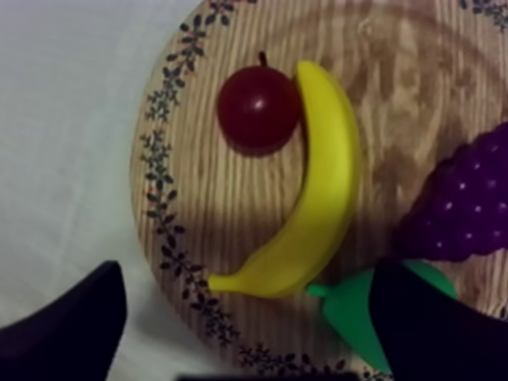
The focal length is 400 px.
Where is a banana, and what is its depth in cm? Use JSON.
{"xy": [285, 264], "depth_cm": 23.6}
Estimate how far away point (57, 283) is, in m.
0.31
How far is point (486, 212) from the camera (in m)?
0.19
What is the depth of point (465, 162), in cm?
20.2
